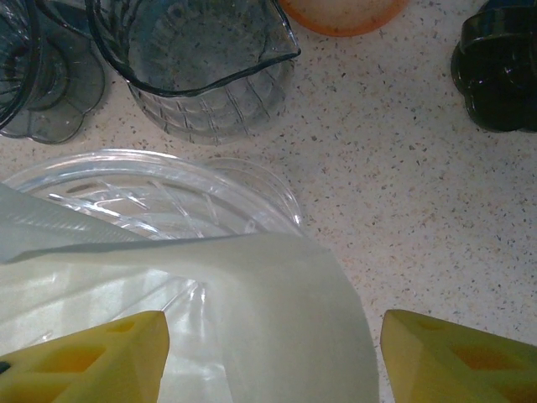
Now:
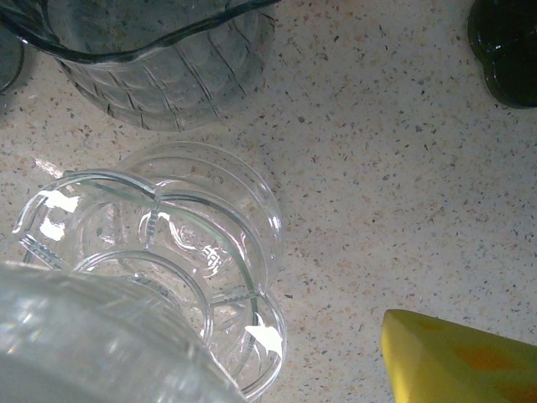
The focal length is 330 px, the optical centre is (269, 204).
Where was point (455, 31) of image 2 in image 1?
[440, 69]
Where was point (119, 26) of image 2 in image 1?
[174, 65]
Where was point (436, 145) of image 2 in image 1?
[427, 161]
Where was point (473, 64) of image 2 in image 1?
[457, 96]
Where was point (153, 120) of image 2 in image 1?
[197, 136]
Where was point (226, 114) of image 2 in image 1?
[253, 133]
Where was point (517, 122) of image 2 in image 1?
[496, 143]
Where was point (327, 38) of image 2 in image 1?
[336, 74]
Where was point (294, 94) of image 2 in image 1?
[309, 118]
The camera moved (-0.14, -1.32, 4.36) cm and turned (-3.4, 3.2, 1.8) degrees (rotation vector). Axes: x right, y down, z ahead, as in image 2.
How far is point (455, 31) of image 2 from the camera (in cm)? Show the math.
In image 1: (440, 69)
Lens distortion: small
Corrected for the turn = (440, 69) rotated by (3.4, -3.2, -1.8) degrees = (417, 44)
Disparity in x = 417 − 455 = -38 px
Pixels from centre = 417 − 269 = 148 px
Depth = (focal length × move right − pixels from centre × move ahead) / disparity = (330 × (-0.14) − 148 × 4.36) / (-38) = (-46.2 − 645.28) / (-38) = -691.48 / (-38) = 18.2 cm
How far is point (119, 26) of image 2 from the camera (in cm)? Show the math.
In image 1: (174, 65)
Lens distortion: small
Corrected for the turn = (174, 65) rotated by (3.4, -3.2, -1.8) degrees = (146, 42)
Disparity in x = 146 − 119 = 27 px
Pixels from centre = 146 − 269 = -123 px
Depth = (focal length × move right − pixels from centre × move ahead) / disparity = (330 × (-0.14) − (-123) × 4.36) / 27 = (-46.2 − (-536.28)) / 27 = 490.08 / 27 = 18.2 cm
